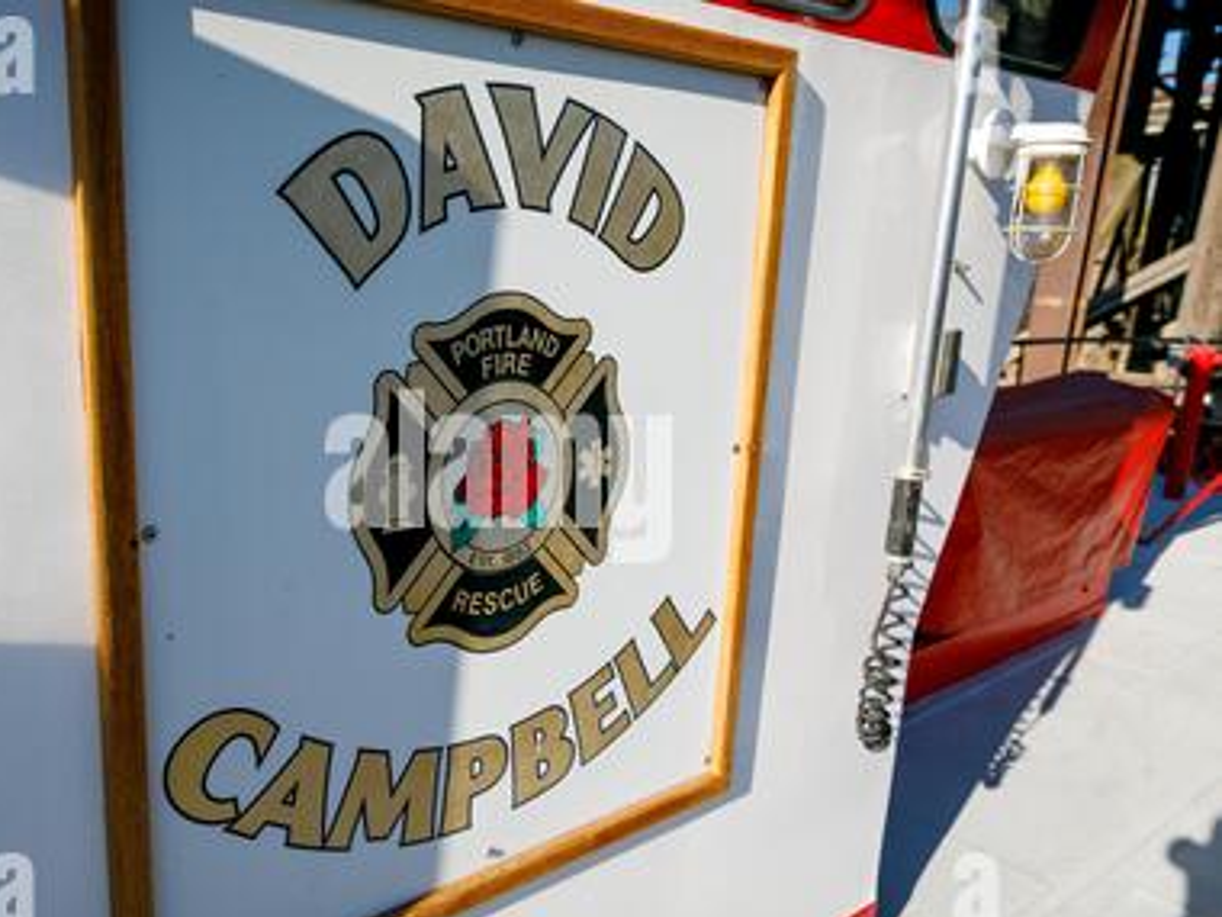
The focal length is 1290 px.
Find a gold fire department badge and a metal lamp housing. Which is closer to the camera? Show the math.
Gold fire department badge: pixel (490, 474), depth ≈ 145.1 cm
Metal lamp housing: pixel (1046, 188), depth ≈ 180.0 cm
Compare the depths: 145.1 < 180.0
Answer: gold fire department badge
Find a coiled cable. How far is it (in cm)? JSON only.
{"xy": [889, 657], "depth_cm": 200.5}
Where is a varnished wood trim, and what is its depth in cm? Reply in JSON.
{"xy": [750, 407], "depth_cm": 168.8}
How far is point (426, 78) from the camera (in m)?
1.321
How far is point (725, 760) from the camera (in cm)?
180.4
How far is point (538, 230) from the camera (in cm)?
143.5
